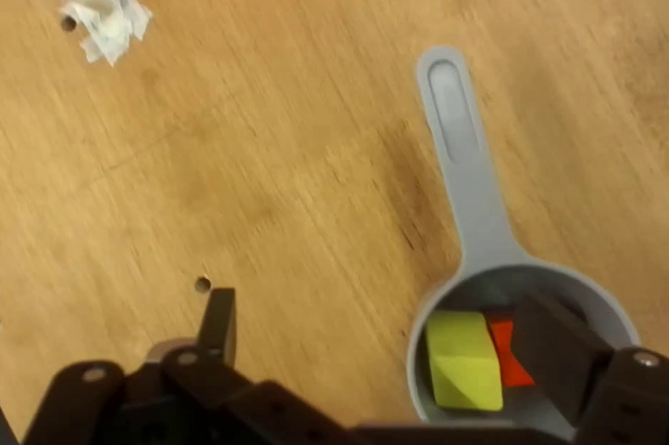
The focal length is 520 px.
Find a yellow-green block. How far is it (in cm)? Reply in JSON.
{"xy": [464, 365], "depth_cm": 21.3}
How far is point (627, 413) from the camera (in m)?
0.090
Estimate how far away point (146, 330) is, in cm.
29.0
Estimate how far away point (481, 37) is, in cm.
24.7
